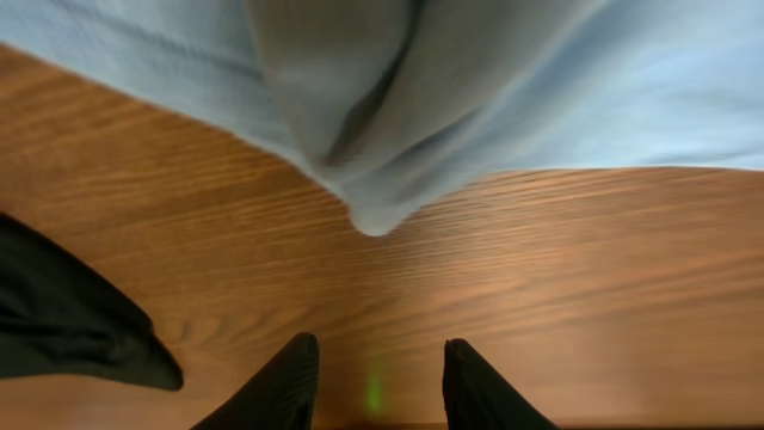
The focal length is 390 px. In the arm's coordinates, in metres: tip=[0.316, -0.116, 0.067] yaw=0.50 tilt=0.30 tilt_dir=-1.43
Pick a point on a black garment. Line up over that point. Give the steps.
Black garment: pixel (75, 329)
Going straight down, the gripper lands at: (403, 172)
Error right in the image ≈ -0.198 m
Error up in the image ≈ -0.125 m
Image right, in the arm's axes = (cos(yaw), sin(yaw)) = (cos(0.50), sin(0.50)) = (0.878, 0.479)
Image up, in the arm's axes = (-sin(yaw), cos(yaw)) = (-0.479, 0.878)
Move = error right × image right + error up × image up = -0.198 × (0.878, 0.479) + (-0.125) × (-0.479, 0.878) = (-0.114, -0.205) m
Target = tip + move = (0.316, -0.116) + (-0.114, -0.205) = (0.202, -0.321) m
Length of the move = √((-0.114)² + (-0.205)²) = 0.235 m
Already lined up (within 0.02 m)? 0.235 ≥ 0.02, so no
